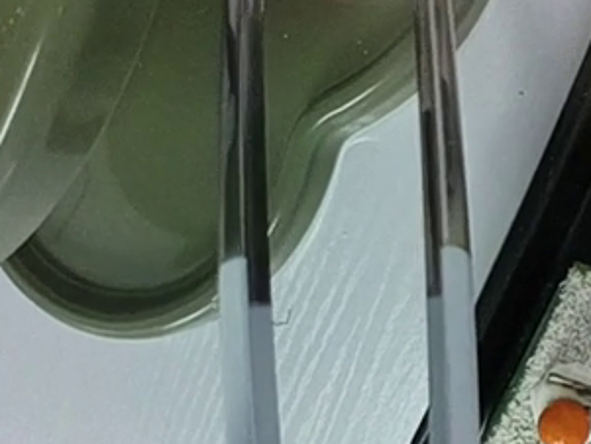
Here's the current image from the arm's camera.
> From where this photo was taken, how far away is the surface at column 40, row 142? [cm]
8.5 centimetres
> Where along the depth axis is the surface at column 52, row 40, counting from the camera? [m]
0.079 metres
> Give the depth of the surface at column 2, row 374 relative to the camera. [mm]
287 millimetres
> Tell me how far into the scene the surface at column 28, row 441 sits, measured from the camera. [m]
0.284 metres
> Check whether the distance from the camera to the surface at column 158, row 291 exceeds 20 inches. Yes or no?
no
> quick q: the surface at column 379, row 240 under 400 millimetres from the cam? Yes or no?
yes
